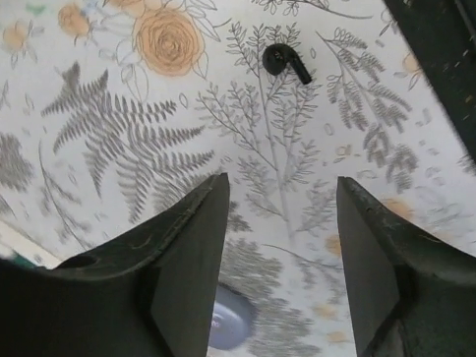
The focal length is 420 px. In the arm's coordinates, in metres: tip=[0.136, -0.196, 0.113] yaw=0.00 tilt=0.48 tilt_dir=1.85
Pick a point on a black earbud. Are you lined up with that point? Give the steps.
Black earbud: pixel (280, 55)
Where the gripper would land: (309, 93)
Gap right in the picture ~ -0.016 m
Gap up in the picture ~ 0.023 m
Picture right, in the arm's axes = (cos(yaw), sin(yaw)) = (cos(0.00), sin(0.00)) = (1.000, 0.000)
Picture up, in the arm's axes = (-sin(yaw), cos(yaw)) = (0.000, 1.000)
Move = gap right * picture right + gap up * picture up = -0.016 * (1.000, 0.000) + 0.023 * (0.000, 1.000) = (-0.016, 0.023) m
New position = tip + move = (0.136, -0.196) + (-0.016, 0.023) = (0.120, -0.173) m
Length of the move = sqrt((-0.016)**2 + 0.023**2) = 0.028 m
Lined up (within 0.02 m)? 0.028 >= 0.02, so no
